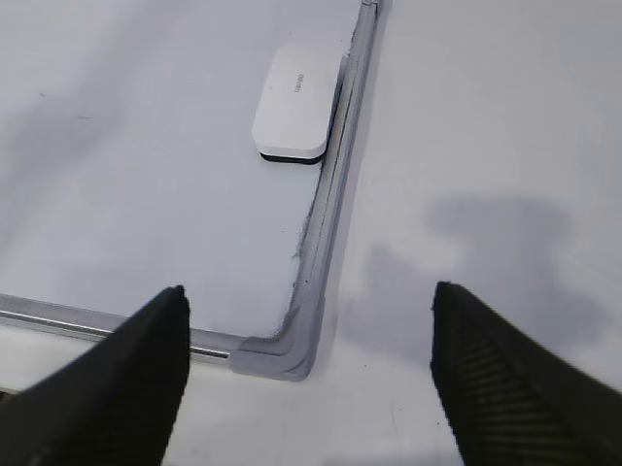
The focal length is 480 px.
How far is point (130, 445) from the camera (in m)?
0.09
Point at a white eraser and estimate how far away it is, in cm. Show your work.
Location: (294, 111)
Endpoints: (262, 96), (333, 109)
Size in pixels = √((333 − 262)² + (109 − 96)²) = 72 px
Physical size ≈ 6.4 cm
Depth = focal length × physical size / size in pixels = 480 × 6.4 / 72 = 42.7 cm
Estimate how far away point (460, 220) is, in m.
0.38
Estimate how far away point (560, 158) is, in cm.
41.0
